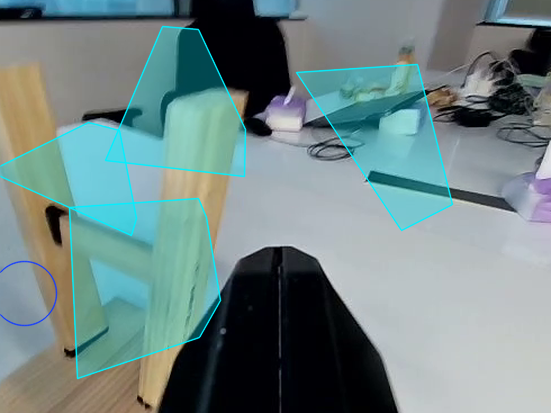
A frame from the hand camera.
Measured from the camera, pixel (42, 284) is 25 cm away.
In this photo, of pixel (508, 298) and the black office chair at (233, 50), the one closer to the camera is pixel (508, 298).
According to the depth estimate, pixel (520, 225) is 50 cm from the camera.
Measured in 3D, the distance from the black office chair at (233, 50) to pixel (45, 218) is 140 cm.
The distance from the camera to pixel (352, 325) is 7 cm.
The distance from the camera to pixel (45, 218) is 23 cm.
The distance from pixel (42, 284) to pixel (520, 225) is 59 cm.
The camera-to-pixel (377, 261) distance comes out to 42 cm.
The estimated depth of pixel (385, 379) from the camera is 6 cm.
